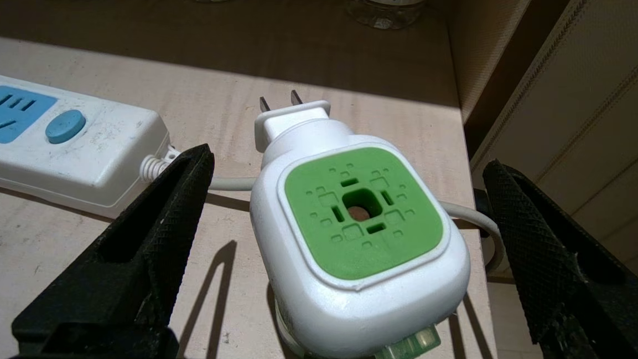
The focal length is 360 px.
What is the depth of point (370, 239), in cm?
8.4
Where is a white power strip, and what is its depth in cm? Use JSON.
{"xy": [67, 147], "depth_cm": 16.2}
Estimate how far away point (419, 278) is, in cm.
8.1
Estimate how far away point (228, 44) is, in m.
0.273
